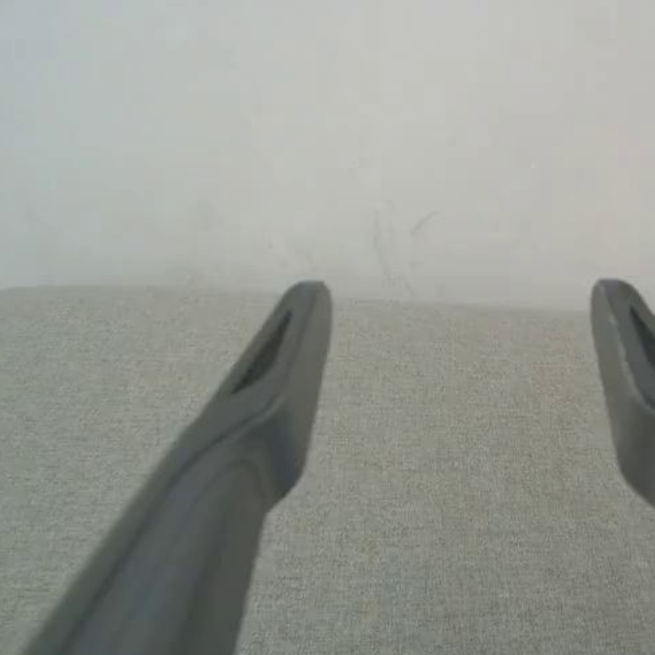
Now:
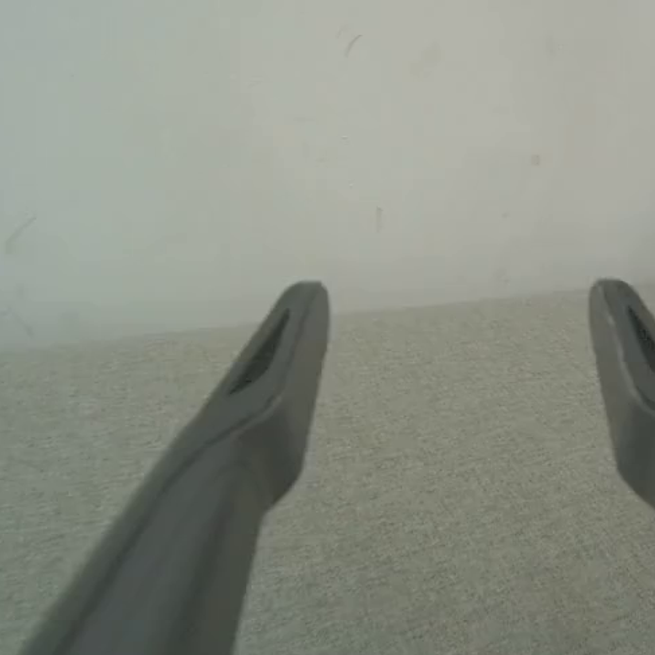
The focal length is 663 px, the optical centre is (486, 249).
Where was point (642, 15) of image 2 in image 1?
out of view
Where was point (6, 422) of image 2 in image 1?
[463, 346]
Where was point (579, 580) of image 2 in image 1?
out of view
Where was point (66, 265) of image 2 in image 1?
[448, 250]
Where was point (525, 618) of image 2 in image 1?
out of view
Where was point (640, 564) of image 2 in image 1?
out of view
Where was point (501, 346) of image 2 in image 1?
out of view
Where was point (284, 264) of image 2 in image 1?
[597, 270]
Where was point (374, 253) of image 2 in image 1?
out of view
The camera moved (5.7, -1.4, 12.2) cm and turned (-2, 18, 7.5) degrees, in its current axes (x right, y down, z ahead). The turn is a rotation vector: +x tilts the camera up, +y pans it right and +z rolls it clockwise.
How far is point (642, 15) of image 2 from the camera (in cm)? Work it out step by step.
In image 1: out of view, so can't triangulate
Estimated depth ≈ 50.1 cm
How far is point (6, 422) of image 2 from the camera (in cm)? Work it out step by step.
In image 1: (463, 346)
Lens distortion: too large to triangulate
Estimated depth ≈ 24.9 cm
